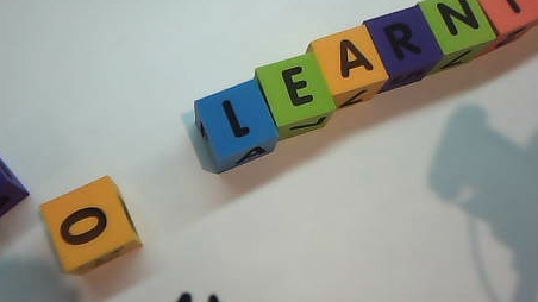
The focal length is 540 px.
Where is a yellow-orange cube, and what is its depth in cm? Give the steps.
Position in the image: (88, 220)
Endpoints: (73, 191), (104, 260)
Span in the image = sqrt((104 - 73)^2 + (260 - 191)^2) = 76 px
Actual span ≈ 5.3 cm
Distance = focal length * actual span / span in the image = 540 * 5.3 / 76 = 37.7 cm
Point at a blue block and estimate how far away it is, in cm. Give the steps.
Position in the image: (233, 119)
Endpoints: (221, 91), (250, 160)
Span in the image = sqrt((250 - 221)^2 + (160 - 91)^2) = 75 px
Actual span ≈ 6.0 cm
Distance = focal length * actual span / span in the image = 540 * 6.0 / 75 = 43.2 cm
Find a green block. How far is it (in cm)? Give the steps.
Position in the image: (294, 87)
Endpoints: (284, 61), (310, 130)
Span in the image = sqrt((310 - 284)^2 + (130 - 61)^2) = 74 px
Actual span ≈ 6.1 cm
Distance = focal length * actual span / span in the image = 540 * 6.1 / 74 = 44.5 cm
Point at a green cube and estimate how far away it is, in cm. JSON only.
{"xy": [456, 16], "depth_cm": 44.7}
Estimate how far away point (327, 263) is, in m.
0.42
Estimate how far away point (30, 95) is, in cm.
45.1
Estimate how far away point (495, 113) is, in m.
0.48
